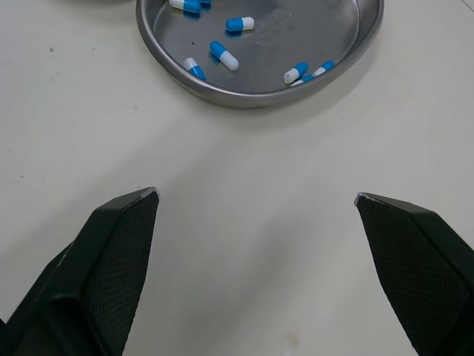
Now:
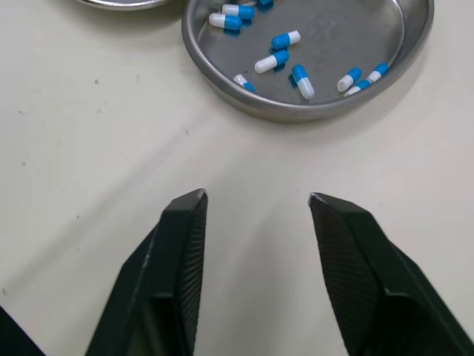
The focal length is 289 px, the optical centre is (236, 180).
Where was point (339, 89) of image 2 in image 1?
[286, 81]
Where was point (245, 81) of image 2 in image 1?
[196, 64]
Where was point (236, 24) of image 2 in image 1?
[195, 7]
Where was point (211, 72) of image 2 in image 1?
[159, 53]
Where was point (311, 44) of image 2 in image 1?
[267, 34]
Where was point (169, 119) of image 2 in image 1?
[120, 94]
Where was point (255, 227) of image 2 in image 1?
[189, 201]
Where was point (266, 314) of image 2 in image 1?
[188, 277]
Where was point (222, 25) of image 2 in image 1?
[181, 7]
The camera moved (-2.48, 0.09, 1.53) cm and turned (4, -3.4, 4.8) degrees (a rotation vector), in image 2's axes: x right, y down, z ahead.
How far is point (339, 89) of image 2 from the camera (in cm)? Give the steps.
In image 1: (286, 81)
Lens distortion: small
Corrected for the turn = (286, 81) rotated by (-4, 3.4, -4.8) degrees = (295, 98)
Disparity in x = 295 - 339 = -44 px
Pixels from centre = 295 - 236 = 59 px
Depth = (focal length * move right - pixels from centre * move ahead) / disparity = (289 * (-2.48) - 59 * 1.53) / (-44) = (-716.72 - 90.27) / (-44) = -806.99 / (-44) = 18.3 cm
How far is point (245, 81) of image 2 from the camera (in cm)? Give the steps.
In image 1: (196, 64)
Lens distortion: small
Corrected for the turn = (196, 64) rotated by (-4, 3.4, -4.8) degrees = (206, 90)
Disparity in x = 206 - 245 = -39 px
Pixels from centre = 206 - 236 = -30 px
Depth = (focal length * move right - pixels from centre * move ahead) / disparity = (289 * (-2.48) - (-30) * 1.53) / (-39) = (-716.72 - (-45.9)) / (-39) = -670.82 / (-39) = 17.2 cm
